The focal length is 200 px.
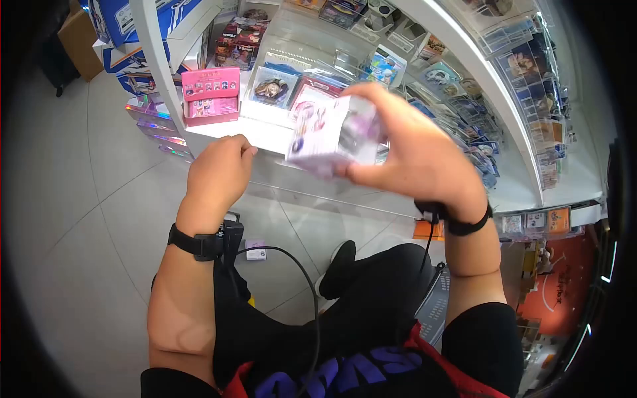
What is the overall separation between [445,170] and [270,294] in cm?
80.9

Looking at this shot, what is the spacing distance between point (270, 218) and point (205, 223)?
2.059 feet

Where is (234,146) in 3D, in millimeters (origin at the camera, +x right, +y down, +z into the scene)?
(-113, -64, 274)

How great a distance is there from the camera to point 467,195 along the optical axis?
168 millimetres

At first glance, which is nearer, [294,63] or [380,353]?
[380,353]

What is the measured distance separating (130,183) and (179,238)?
2.472 feet

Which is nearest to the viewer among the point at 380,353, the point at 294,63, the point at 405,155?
the point at 405,155

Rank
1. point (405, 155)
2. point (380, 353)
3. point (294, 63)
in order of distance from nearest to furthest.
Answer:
point (405, 155) → point (380, 353) → point (294, 63)

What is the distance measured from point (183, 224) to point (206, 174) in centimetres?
7.3

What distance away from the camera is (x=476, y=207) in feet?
0.565

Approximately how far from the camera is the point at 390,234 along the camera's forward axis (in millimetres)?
1085

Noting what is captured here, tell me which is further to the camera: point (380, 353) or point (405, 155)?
point (380, 353)

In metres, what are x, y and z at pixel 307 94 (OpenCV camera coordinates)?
(-0.012, -0.206, 0.400)

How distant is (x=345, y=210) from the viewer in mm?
990

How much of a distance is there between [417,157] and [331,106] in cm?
11.2

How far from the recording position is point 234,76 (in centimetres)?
30.8

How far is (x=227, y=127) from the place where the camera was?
0.387 metres

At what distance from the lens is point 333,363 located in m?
0.218

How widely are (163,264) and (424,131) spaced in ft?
1.129

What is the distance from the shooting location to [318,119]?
0.223 meters

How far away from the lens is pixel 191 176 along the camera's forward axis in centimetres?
25.2

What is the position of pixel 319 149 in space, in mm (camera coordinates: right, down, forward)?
(7, -42, 204)
